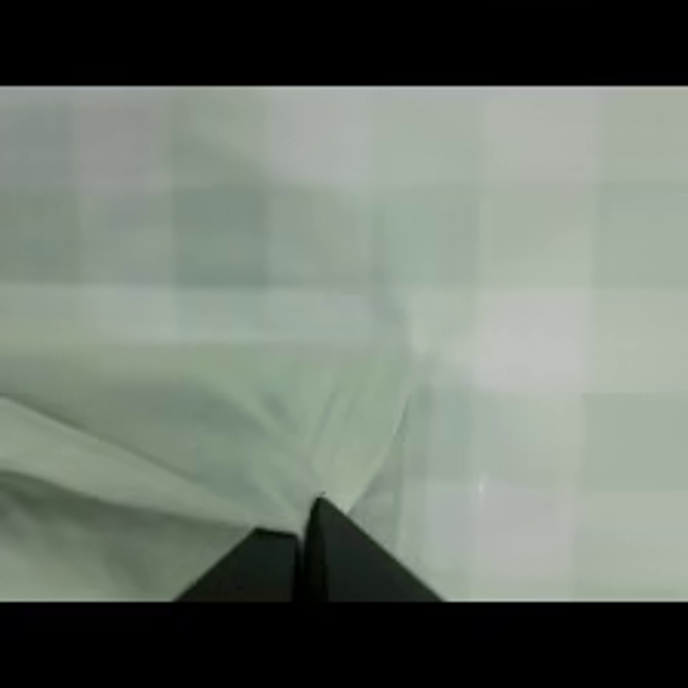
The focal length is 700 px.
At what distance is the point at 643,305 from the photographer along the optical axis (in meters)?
0.266

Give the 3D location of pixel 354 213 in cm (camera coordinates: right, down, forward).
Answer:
(2.2, -6.7, 27.9)

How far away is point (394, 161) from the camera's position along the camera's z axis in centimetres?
27.4

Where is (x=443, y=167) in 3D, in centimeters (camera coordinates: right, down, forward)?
(5.6, -8.3, 27.1)

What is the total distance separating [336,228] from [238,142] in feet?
0.173

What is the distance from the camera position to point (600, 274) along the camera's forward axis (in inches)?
10.51

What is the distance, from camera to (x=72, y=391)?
310 millimetres

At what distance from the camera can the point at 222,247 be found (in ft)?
0.951

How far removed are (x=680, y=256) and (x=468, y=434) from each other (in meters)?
0.102

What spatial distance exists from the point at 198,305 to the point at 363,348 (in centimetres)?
7.2

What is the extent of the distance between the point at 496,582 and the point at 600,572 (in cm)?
4.1

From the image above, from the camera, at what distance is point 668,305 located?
0.265 metres

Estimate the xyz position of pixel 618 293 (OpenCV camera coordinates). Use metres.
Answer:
(0.121, -0.034, 0.267)

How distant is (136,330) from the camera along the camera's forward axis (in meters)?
0.302

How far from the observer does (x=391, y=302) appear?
282 mm

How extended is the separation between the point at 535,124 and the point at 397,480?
5.84 inches

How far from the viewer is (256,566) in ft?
0.477

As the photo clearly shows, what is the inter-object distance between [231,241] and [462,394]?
0.369 feet
